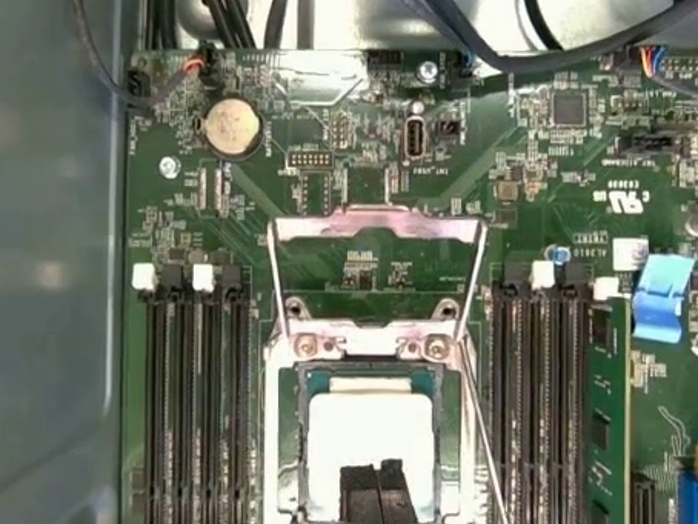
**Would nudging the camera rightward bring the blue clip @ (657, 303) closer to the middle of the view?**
yes

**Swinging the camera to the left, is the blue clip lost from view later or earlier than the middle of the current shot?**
earlier

